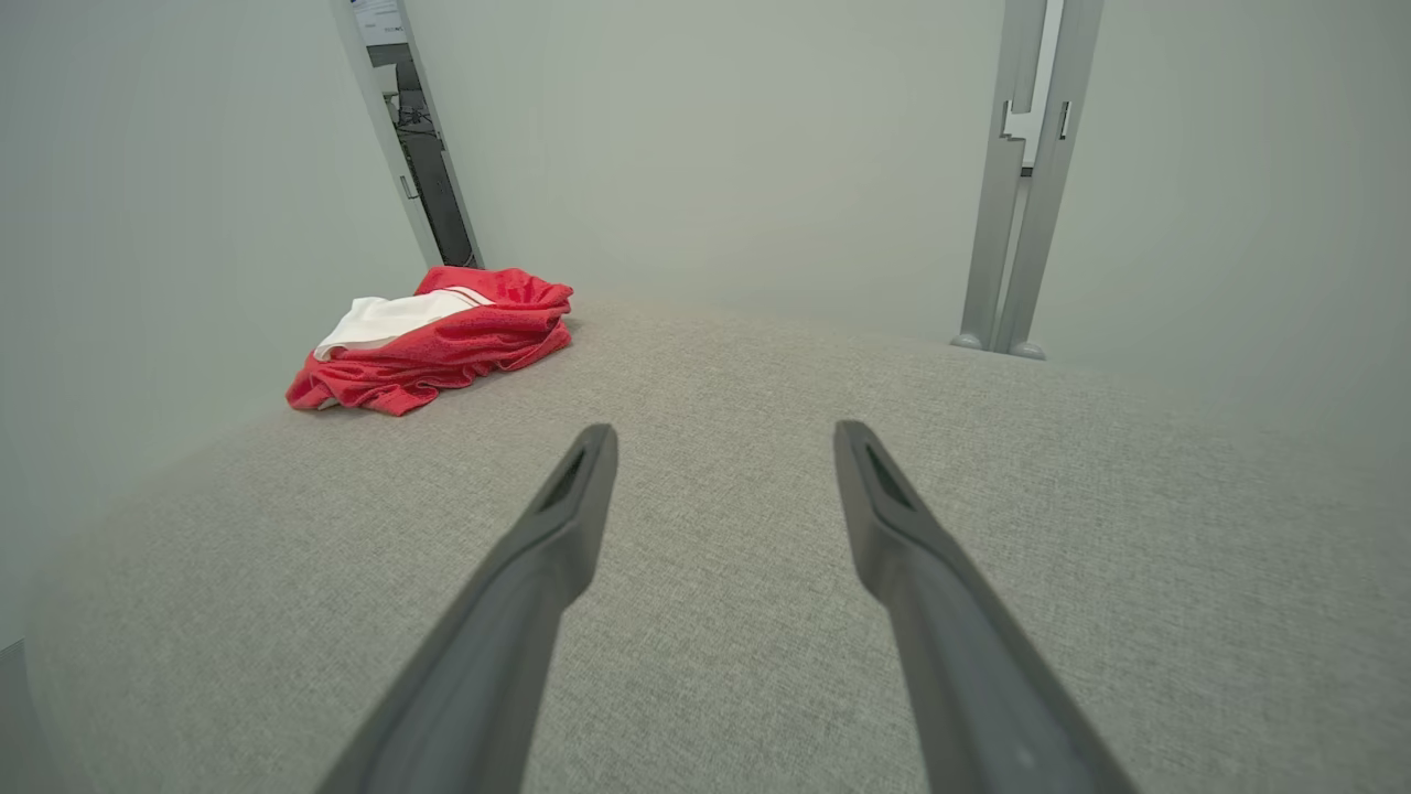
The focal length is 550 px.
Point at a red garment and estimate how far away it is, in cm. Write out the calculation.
Pixel: (482, 340)
Edge pixels: (287, 392), (562, 284)
Apparent size = sqrt((562 - 287)^2 + (392 - 284)^2) = 295 px
Actual size ≈ 23.3 cm
Distance from the camera = focal length * actual size / apparent size = 550 * 23.3 / 295 = 43.4 cm
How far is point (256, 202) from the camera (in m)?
0.705
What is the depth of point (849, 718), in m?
0.181
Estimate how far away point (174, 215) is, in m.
0.642
